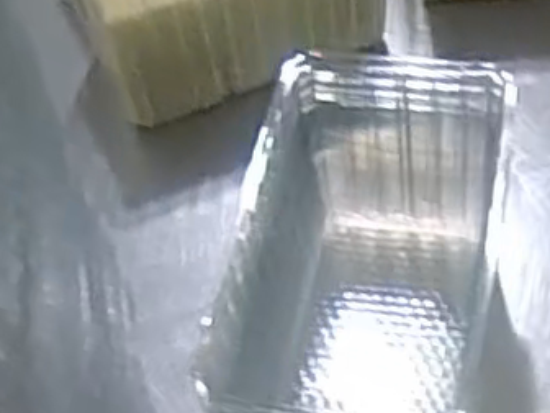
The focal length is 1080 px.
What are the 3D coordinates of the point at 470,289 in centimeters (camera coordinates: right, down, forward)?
(11.0, 4.6, 60.1)

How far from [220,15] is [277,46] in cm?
4.7

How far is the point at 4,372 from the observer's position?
278mm

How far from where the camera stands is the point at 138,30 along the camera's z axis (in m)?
0.657

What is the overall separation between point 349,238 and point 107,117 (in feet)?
0.664

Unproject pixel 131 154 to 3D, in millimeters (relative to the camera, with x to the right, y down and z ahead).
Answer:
(-93, -34, 727)

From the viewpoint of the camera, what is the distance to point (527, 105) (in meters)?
0.689

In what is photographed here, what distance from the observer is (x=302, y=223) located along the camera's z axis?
0.598 meters

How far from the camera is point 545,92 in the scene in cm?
69.8

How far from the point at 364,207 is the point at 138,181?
0.165 metres

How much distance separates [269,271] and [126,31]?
190mm

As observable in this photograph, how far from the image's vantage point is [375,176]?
0.615 meters

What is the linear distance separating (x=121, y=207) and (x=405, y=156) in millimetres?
189

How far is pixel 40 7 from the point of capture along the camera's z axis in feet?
2.851

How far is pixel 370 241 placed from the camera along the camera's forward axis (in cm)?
62.8

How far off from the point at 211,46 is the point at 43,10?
238mm

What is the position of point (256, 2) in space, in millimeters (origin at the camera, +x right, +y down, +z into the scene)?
(-11, -125, 678)

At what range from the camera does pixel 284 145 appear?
0.561 meters
